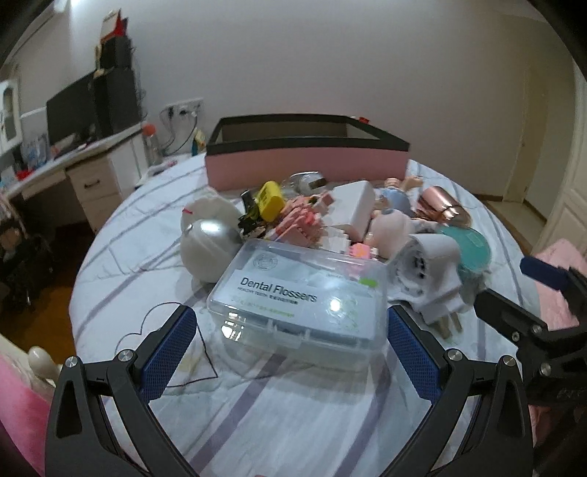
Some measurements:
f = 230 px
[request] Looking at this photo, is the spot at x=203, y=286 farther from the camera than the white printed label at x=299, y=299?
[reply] Yes
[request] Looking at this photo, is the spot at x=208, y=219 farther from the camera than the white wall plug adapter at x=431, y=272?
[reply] Yes
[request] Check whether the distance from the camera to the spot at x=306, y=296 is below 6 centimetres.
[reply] No
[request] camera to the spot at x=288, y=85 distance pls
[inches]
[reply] 43.9 inches
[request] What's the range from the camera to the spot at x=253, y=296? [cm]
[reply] 10.6 centimetres
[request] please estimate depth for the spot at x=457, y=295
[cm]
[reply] 10.9 centimetres
